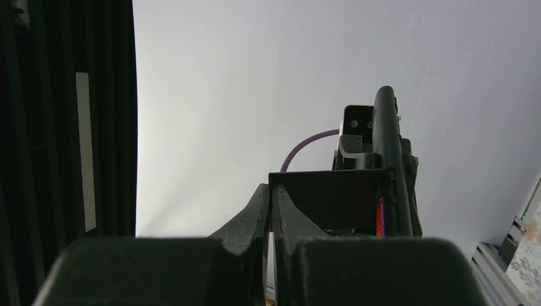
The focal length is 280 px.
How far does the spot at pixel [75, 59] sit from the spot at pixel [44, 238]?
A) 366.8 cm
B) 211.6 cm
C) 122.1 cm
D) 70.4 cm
C)
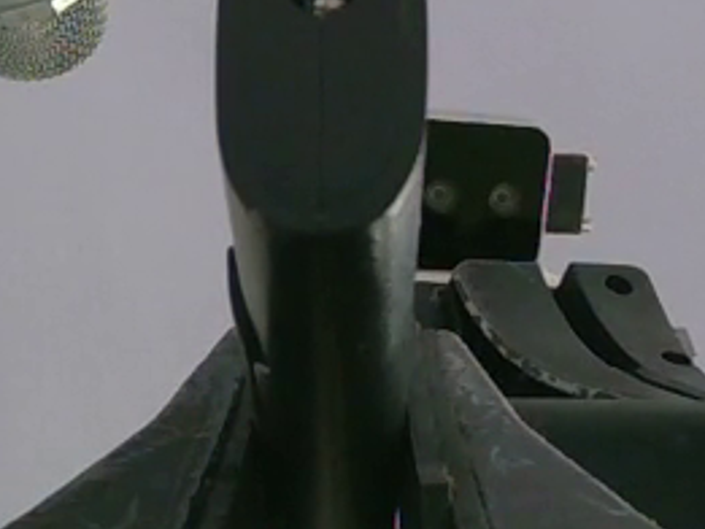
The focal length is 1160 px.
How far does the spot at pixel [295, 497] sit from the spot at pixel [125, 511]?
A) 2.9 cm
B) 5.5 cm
A)
